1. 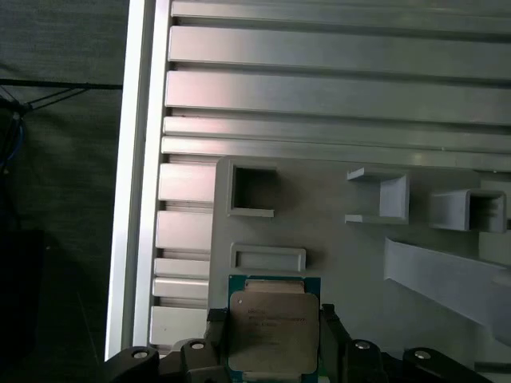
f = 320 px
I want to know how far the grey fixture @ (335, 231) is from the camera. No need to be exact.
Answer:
257 millimetres
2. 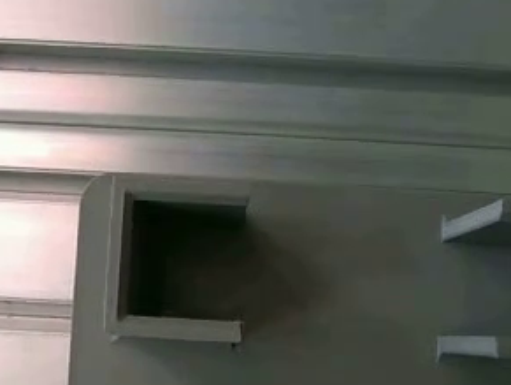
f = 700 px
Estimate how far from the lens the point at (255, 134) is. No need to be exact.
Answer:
221 millimetres
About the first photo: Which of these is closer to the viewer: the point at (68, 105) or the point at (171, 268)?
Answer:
the point at (171, 268)
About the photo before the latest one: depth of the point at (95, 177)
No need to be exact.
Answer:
1130 millimetres
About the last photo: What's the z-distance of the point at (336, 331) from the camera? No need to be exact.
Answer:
205 millimetres
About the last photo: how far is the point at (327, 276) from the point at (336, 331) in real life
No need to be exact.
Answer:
16 millimetres
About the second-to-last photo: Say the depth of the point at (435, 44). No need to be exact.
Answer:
269 millimetres
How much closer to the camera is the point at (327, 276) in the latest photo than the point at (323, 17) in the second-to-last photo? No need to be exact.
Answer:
63 millimetres
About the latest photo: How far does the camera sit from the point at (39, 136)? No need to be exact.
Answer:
215 millimetres
